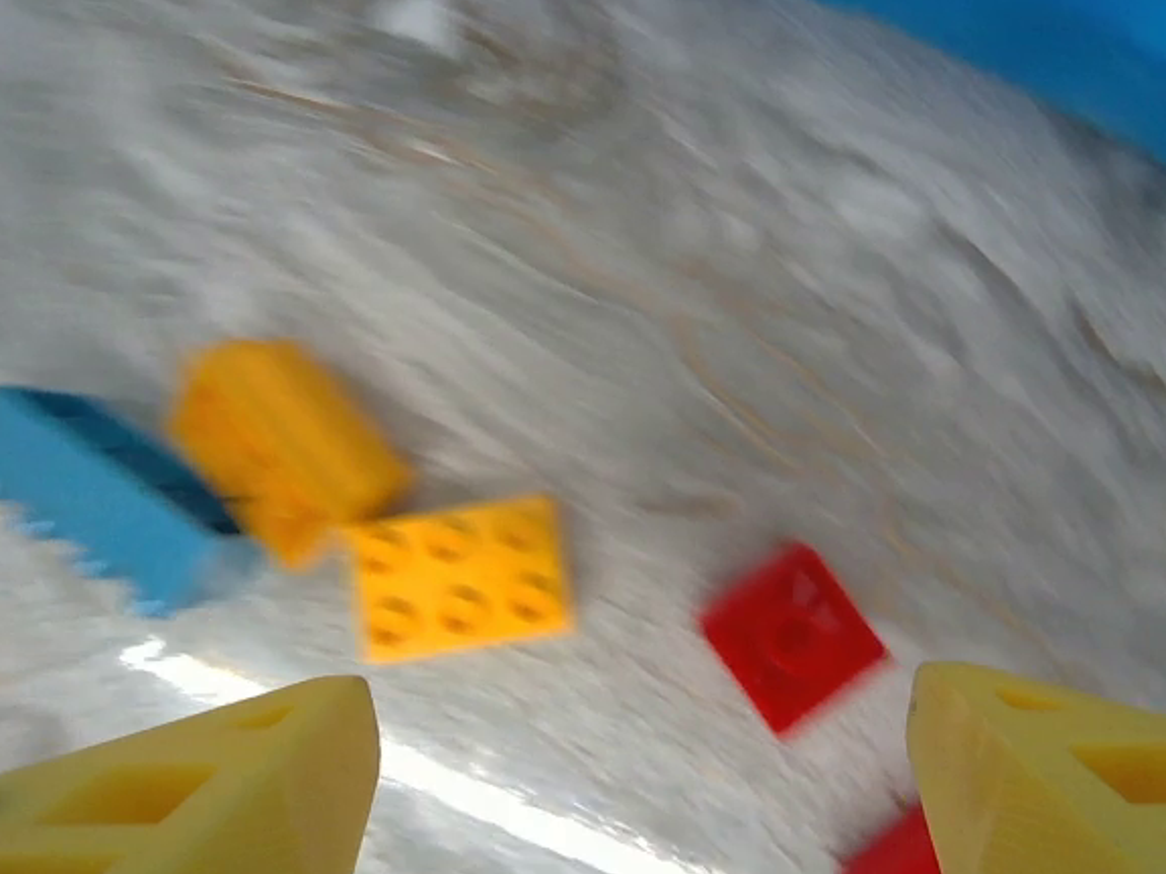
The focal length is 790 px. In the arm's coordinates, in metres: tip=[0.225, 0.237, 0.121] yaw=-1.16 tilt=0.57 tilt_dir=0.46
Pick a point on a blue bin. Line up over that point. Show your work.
Blue bin: pixel (1138, 25)
Where the gripper would land: (653, 604)
Error right in the image ≈ 0.097 m
Error up in the image ≈ 0.115 m
Image right, in the arm's axes = (cos(yaw), sin(yaw)) = (cos(-1.16), sin(-1.16)) = (0.399, -0.917)
Image up, in the arm's axes = (-sin(yaw), cos(yaw)) = (0.917, 0.399)
Move = error right × image right + error up × image up = 0.097 × (0.399, -0.917) + 0.115 × (0.917, 0.399) = (0.144, -0.043) m
Target = tip + move = (0.225, 0.237) + (0.144, -0.043) = (0.369, 0.194) m
Distance to move = √(0.144² + (-0.043)²) = 0.150 m
Lined up before the move (within 0.02 m)? 0.150 ≥ 0.02, so no
